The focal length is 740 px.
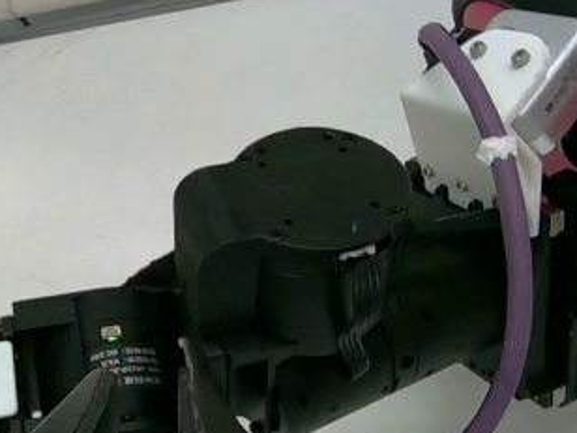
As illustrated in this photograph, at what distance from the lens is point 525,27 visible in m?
0.277

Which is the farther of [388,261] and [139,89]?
[139,89]

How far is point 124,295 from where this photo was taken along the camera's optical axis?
269 mm

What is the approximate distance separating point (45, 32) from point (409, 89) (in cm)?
68.8

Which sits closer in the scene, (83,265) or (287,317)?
(287,317)

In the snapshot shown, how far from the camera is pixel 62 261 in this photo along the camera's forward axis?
615 millimetres

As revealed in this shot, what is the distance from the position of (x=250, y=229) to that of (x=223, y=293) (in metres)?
0.024

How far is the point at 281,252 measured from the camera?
0.687 feet

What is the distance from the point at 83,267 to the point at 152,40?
26.7 centimetres

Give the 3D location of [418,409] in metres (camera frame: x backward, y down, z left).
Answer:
(-0.420, 0.108, -0.072)

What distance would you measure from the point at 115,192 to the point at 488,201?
1.367ft

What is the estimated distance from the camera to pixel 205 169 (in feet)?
0.747

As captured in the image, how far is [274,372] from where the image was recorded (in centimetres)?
25.1

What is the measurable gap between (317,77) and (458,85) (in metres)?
0.366

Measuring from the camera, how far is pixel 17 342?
25.2 centimetres

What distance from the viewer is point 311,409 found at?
0.262 m

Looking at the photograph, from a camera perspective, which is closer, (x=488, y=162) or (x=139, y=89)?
(x=488, y=162)

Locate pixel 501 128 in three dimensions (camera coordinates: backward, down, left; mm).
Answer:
(-247, -27, -65)

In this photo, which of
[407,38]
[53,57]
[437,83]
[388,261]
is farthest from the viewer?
[53,57]

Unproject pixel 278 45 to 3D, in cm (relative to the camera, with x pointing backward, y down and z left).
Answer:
(-65.9, -14.5, 1.1)

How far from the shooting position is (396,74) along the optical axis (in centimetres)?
57.8

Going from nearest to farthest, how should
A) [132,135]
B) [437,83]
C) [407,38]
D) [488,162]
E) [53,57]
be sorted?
[488,162]
[437,83]
[407,38]
[132,135]
[53,57]

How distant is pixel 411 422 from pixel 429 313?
0.161 meters
